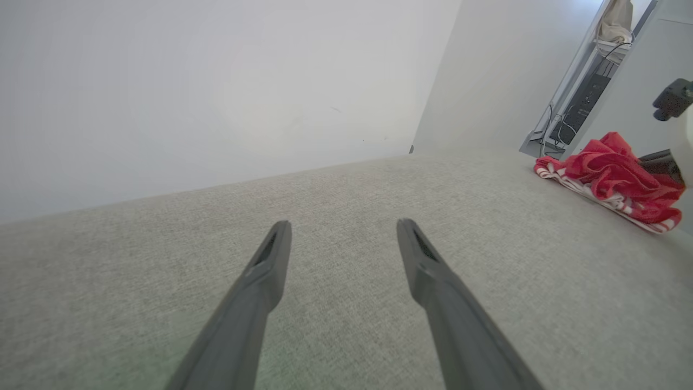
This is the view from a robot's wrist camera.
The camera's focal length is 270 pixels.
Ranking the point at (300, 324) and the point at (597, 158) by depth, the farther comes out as the point at (597, 158).
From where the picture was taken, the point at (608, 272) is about 189 mm away.
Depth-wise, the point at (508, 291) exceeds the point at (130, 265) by 21 mm.
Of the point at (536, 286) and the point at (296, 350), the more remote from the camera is the point at (536, 286).
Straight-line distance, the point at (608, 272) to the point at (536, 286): 82 mm.
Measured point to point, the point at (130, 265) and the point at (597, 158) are 502 mm apart.
